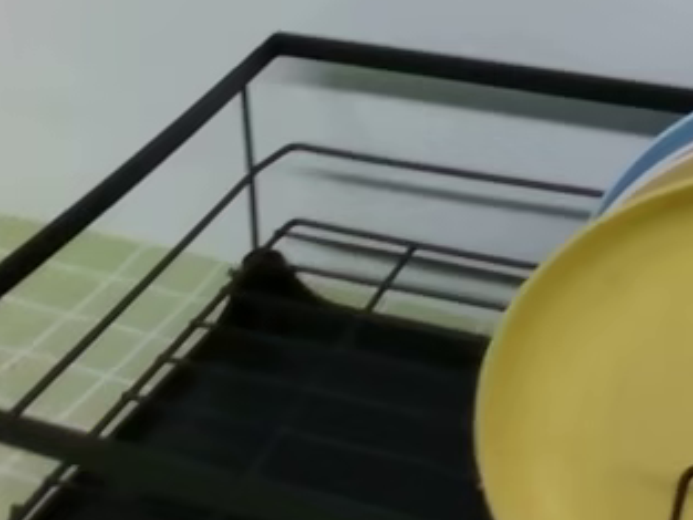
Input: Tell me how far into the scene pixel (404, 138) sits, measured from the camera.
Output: approx. 606mm
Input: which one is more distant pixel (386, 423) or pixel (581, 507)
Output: pixel (386, 423)
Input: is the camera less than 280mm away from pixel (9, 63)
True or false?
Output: false
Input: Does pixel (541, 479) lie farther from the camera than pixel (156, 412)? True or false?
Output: false
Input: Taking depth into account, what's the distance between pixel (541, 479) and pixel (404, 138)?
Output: approx. 260mm
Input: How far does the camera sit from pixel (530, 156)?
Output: approx. 588mm
